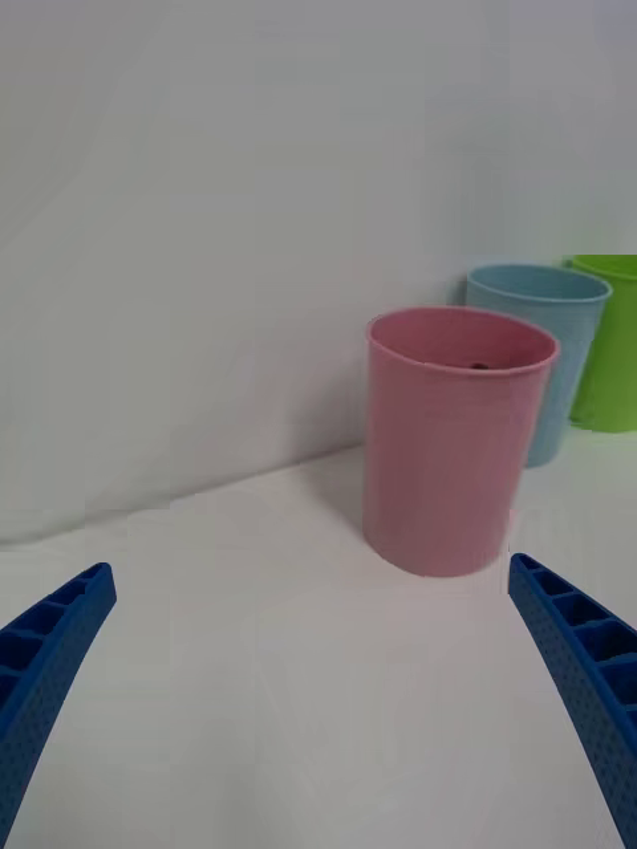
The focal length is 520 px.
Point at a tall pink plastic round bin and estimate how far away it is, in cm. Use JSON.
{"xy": [451, 417], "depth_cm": 42.1}
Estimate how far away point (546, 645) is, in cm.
12.5
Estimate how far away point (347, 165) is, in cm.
53.8
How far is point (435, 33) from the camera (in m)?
0.52
